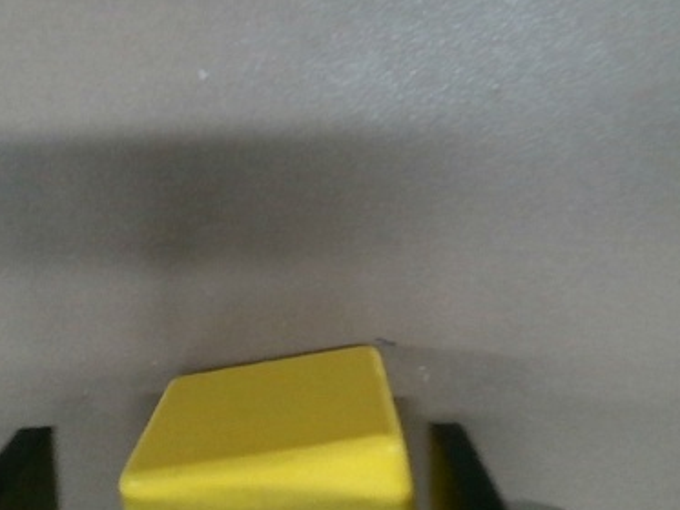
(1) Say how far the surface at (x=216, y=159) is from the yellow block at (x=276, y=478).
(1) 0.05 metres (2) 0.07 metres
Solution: (2) 0.07 metres
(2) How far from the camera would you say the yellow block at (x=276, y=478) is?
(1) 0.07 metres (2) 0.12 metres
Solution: (2) 0.12 metres
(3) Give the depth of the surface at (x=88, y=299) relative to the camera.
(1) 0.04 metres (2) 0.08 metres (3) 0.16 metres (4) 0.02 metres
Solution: (3) 0.16 metres
